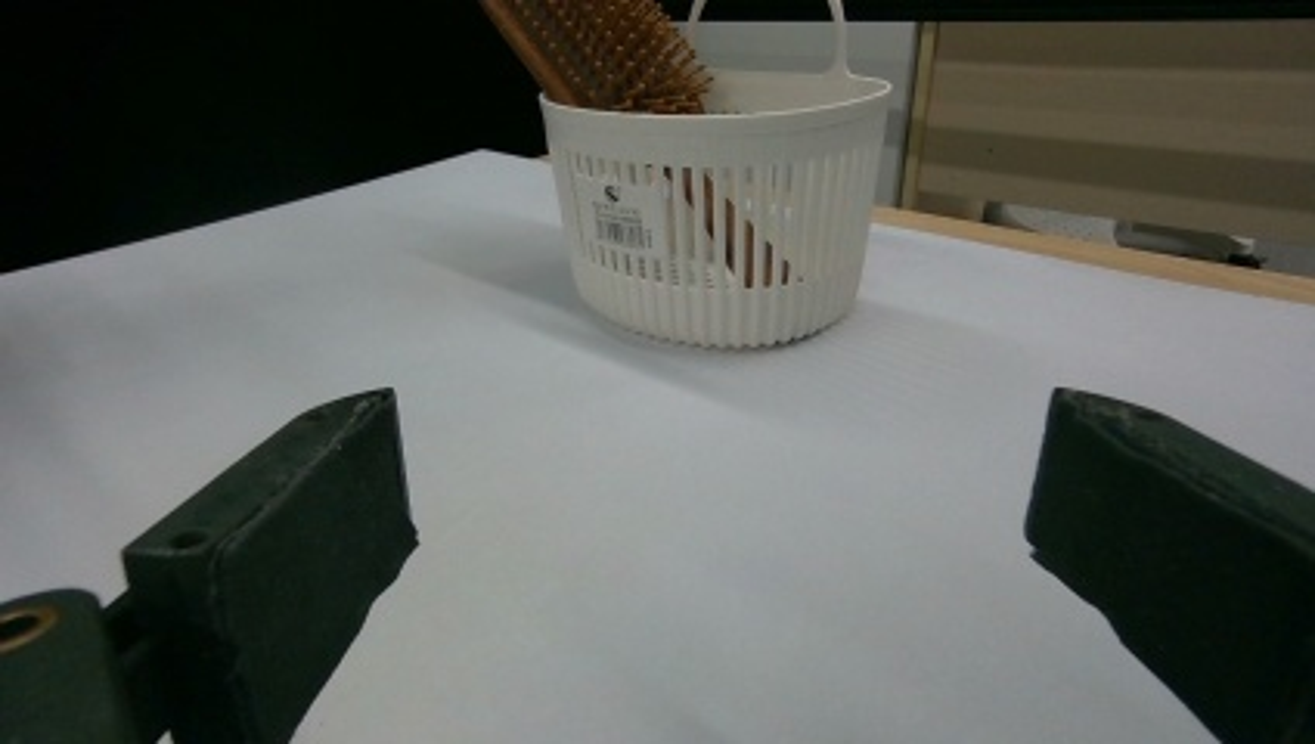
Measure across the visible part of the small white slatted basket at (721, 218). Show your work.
Physical size ≈ 14.3 cm
Edges: (571, 253), (879, 148)
Size in the image = √((879 - 571)² + (253 - 148)²) = 325 px
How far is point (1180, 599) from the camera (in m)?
0.071
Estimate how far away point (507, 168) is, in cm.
60.2
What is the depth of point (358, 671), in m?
0.170
